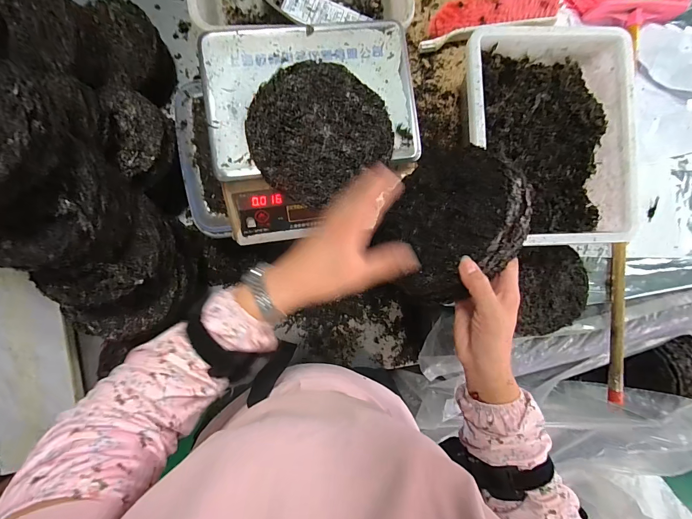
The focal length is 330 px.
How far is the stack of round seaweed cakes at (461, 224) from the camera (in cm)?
42.3
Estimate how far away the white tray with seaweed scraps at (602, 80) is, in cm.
58.7
